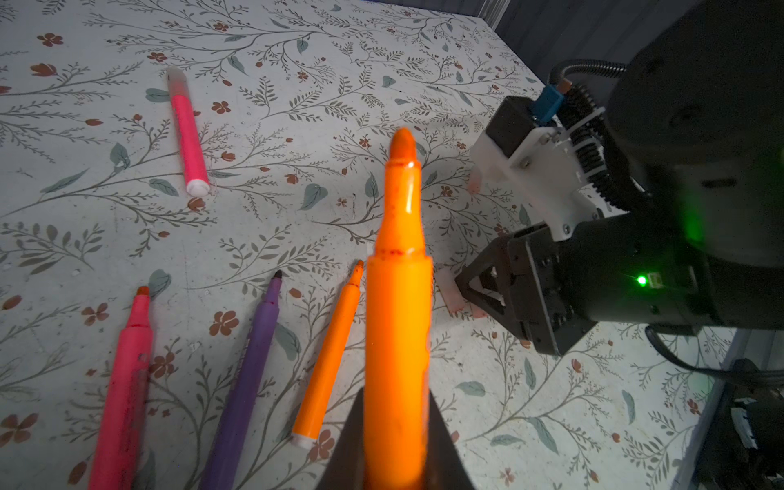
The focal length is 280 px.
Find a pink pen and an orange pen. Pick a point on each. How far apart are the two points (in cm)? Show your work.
Pink pen: pixel (194, 170), depth ≈ 21.2 cm
Orange pen: pixel (406, 446), depth ≈ 5.9 cm
Gap in the image plane ≈ 18.2 cm
Depth gap = 21.2 - 5.9 = 15.3 cm
Distance = √(gap in the image plane² + depth gap²) = √(18.2² + 15.3²) = 23.8 cm
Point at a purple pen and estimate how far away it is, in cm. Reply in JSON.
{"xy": [219, 473], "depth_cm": 13.9}
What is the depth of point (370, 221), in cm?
26.1
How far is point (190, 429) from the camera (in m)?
0.153
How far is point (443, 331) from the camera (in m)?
0.231
